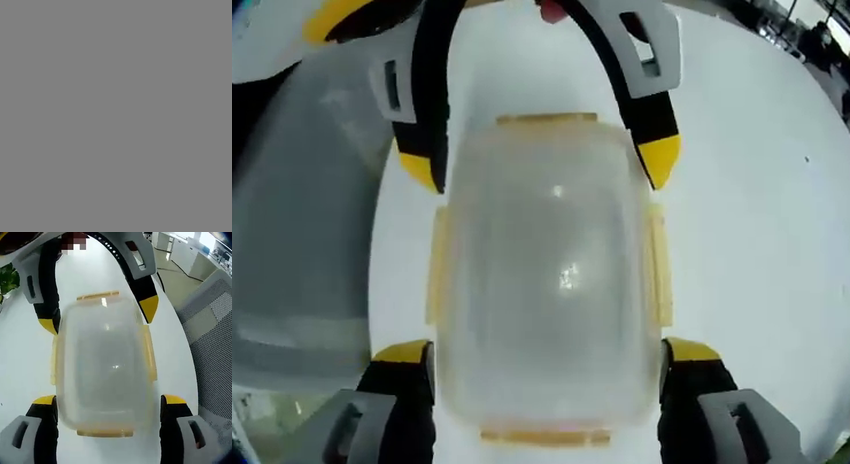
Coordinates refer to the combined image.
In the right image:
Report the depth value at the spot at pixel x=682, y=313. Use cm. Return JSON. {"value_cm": 16.2}
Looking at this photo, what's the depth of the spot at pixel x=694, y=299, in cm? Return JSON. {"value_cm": 16.4}
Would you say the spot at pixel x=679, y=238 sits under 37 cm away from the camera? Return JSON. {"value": true}
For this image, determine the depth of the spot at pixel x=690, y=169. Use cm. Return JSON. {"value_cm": 19.7}
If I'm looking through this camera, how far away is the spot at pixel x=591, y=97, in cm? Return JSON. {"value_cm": 23.2}
